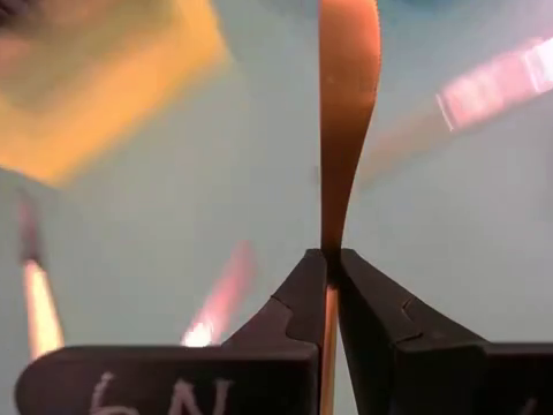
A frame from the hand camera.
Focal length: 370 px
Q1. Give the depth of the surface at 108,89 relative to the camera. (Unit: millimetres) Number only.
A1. 360

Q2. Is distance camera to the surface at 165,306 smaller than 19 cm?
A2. Nope.

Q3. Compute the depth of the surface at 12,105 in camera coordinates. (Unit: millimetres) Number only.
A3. 436

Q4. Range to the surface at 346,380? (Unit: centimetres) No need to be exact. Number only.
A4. 21

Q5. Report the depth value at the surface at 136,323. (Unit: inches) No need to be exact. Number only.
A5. 11

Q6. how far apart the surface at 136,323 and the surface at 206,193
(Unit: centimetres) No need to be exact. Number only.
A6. 11

